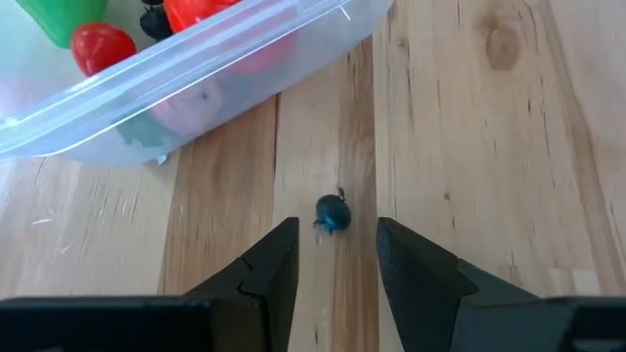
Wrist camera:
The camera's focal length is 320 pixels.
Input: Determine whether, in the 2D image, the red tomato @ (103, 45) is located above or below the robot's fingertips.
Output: above
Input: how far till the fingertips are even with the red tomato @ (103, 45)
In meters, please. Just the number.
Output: 0.052
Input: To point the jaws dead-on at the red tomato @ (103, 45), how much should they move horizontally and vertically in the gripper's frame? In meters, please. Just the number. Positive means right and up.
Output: (-0.103, 0.064)
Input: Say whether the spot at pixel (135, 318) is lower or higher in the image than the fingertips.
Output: lower
